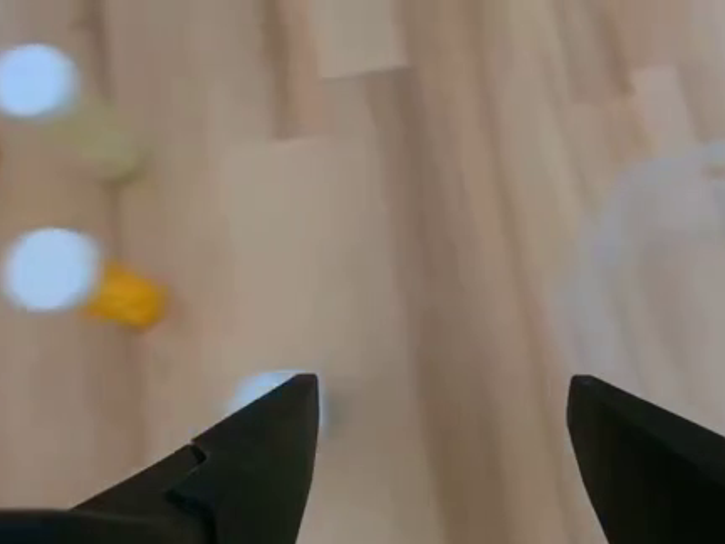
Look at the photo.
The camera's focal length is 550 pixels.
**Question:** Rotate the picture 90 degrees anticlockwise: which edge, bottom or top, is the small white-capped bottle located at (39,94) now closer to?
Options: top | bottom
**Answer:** bottom

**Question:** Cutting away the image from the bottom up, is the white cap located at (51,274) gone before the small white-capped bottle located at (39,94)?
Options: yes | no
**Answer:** yes

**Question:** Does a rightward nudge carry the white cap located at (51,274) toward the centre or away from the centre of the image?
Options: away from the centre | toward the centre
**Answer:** toward the centre

